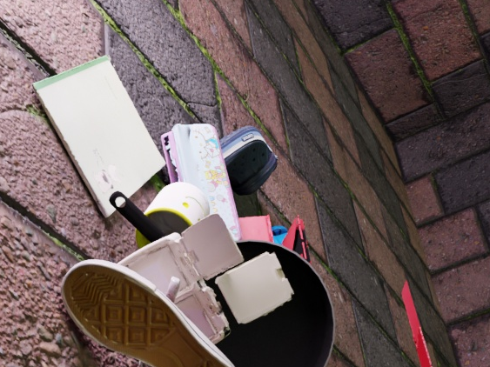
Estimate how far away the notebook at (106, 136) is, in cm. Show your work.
Endpoints: (69, 69), (134, 193)
Real size ~ 19.0 cm
Apparent size = sqrt((134 - 69)**2 + (193 - 69)**2) = 140 px
Focal length ~ 800 px
Distance = focal length * real size / apparent size = 800 * 19.0 / 140 = 108.6 cm
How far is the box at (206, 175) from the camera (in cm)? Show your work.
Endpoints: (205, 123), (234, 240)
Real size ~ 18.1 cm
Apparent size = sqrt((234 - 205)**2 + (240 - 123)**2) = 121 px
Distance = focal length * real size / apparent size = 800 * 18.1 / 121 = 119.7 cm
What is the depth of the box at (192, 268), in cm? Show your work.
Endpoints: (118, 263), (292, 293)
Real size ~ 20.5 cm
Apparent size = sqrt((292 - 118)**2 + (293 - 263)**2) = 177 px
Distance = focal length * real size / apparent size = 800 * 20.5 / 177 = 92.7 cm
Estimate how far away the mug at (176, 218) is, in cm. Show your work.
Endpoints: (136, 241), (206, 197)
Real size ~ 11.3 cm
Apparent size = sqrt((206 - 136)**2 + (241 - 197)**2) = 83 px
Distance = focal length * real size / apparent size = 800 * 11.3 / 83 = 108.9 cm
